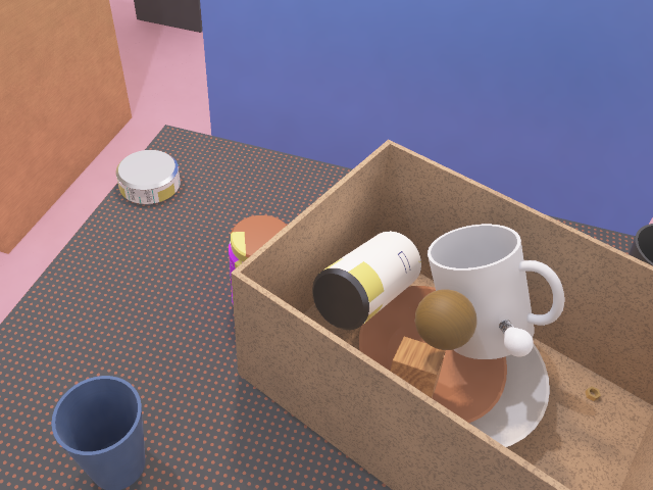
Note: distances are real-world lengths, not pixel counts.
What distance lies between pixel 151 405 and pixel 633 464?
1.603ft

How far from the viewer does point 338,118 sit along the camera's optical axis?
1.092 m

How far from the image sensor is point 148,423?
0.626 m

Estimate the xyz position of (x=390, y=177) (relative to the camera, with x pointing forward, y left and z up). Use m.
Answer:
(0.724, -0.074, 0.079)

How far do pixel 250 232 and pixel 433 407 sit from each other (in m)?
0.285

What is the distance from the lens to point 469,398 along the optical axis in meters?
0.650

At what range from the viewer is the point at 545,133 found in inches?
39.29

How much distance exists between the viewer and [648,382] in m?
0.665

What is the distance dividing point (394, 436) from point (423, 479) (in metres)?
0.050

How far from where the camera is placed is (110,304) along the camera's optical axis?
725mm

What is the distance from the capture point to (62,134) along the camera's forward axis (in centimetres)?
211.3

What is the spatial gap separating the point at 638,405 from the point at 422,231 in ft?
0.978

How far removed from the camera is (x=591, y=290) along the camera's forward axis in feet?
2.107

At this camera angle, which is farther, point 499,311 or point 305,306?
point 305,306

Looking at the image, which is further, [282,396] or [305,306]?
[305,306]

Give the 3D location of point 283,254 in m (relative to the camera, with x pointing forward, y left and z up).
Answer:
(0.607, 0.043, -0.010)

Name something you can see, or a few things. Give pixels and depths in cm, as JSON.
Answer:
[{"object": "bulb", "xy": [515, 339], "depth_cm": 56.9}, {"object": "ball", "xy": [446, 320], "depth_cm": 55.6}, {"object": "cup", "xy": [100, 427], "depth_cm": 58.4}, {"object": "can", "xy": [366, 280], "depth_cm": 59.4}]

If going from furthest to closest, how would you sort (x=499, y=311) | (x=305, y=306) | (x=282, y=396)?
1. (x=305, y=306)
2. (x=282, y=396)
3. (x=499, y=311)
